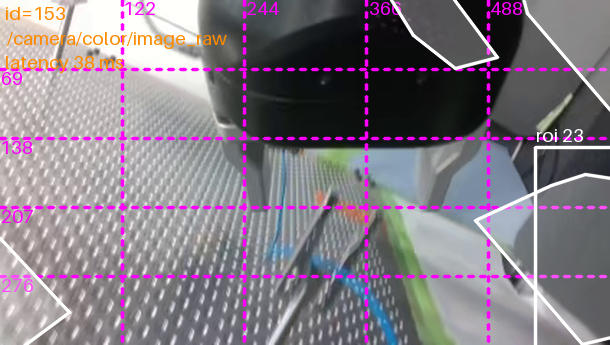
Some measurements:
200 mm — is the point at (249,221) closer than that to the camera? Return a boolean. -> false
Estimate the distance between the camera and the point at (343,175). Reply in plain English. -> Roughly 830 mm.
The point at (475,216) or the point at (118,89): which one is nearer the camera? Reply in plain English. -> Pretty sure it's the point at (118,89).
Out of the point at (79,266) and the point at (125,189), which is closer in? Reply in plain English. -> The point at (79,266) is in front.
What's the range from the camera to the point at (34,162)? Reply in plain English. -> I'd estimate 415 mm.
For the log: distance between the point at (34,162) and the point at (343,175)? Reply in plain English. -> roughly 526 mm
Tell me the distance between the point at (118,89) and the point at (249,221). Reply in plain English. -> approx 336 mm
